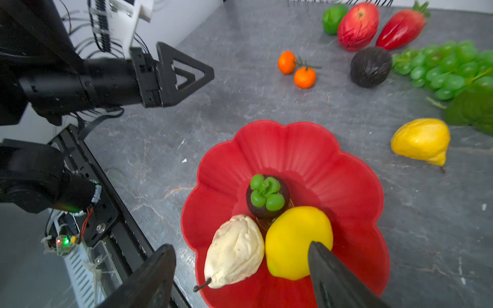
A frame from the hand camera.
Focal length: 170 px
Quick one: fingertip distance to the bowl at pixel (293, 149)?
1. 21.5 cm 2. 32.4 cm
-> 1
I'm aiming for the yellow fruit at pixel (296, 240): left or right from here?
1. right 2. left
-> 1
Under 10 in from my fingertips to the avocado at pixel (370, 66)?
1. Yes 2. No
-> 2
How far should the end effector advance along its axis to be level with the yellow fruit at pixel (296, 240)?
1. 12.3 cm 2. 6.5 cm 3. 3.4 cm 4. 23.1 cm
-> 2
